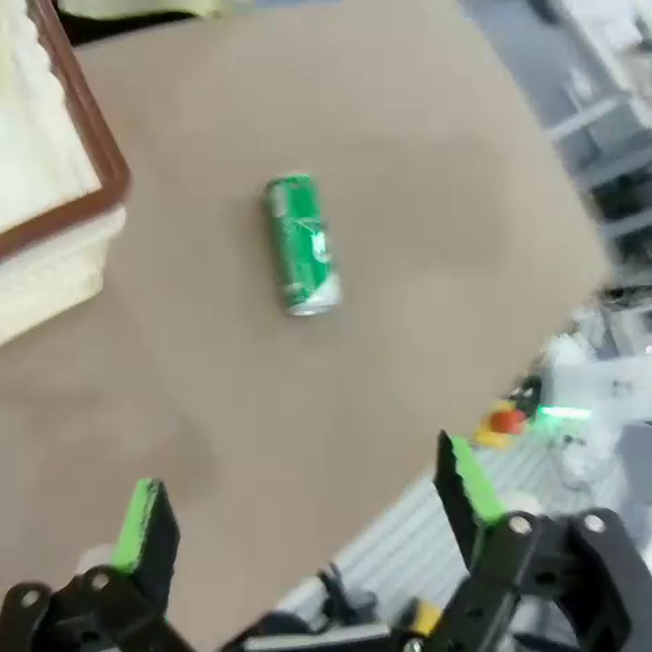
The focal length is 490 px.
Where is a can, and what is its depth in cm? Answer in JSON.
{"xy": [311, 285], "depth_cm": 45.5}
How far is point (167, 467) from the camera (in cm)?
41.9
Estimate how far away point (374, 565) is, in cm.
63.4
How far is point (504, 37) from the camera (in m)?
2.587
